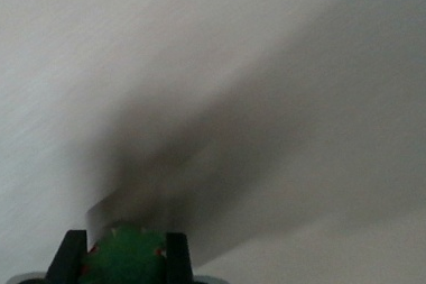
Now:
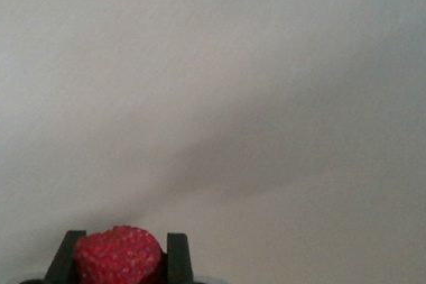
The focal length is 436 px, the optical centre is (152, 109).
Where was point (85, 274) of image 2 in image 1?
moved
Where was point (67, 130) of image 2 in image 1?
out of view
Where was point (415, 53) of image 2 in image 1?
out of view
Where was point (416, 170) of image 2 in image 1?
out of view
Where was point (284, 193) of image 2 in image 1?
out of view
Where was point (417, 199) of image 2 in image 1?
out of view
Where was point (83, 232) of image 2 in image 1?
on the gripper
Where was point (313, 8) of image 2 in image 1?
out of view
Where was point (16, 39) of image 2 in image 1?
out of view
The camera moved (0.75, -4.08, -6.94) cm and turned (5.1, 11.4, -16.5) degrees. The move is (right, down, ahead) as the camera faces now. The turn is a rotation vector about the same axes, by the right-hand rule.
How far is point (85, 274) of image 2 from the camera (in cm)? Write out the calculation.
Same point in image 1: it moved, so can't triangulate
Depth ≈ 13.9 cm
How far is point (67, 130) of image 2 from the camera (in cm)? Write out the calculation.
Same point in image 1: out of view, so can't triangulate
Depth ≈ 20.4 cm
